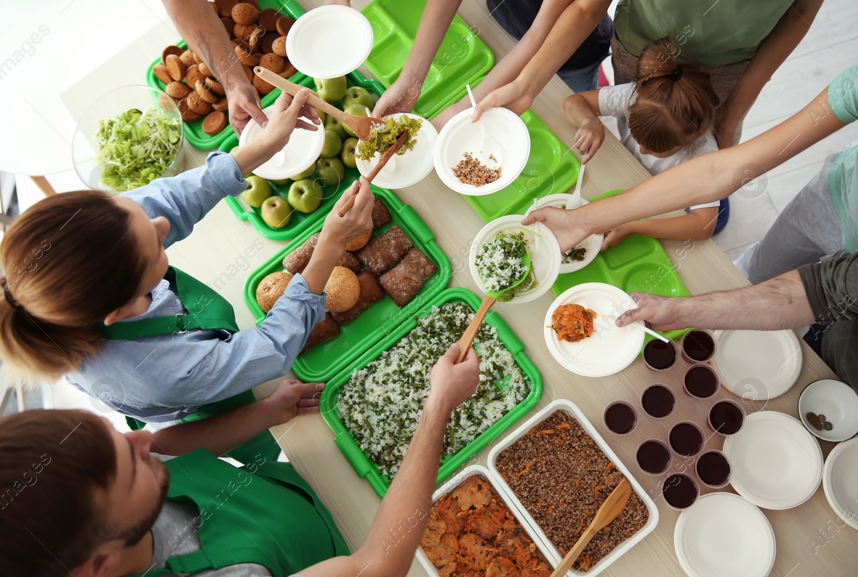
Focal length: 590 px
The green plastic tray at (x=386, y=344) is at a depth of 48.6 inches.
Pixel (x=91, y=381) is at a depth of 37.5 inches.
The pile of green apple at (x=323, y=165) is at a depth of 52.2 inches.
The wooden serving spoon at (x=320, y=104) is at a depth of 45.6 inches.
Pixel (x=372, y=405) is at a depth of 47.5 inches.
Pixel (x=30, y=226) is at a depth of 32.5 inches.
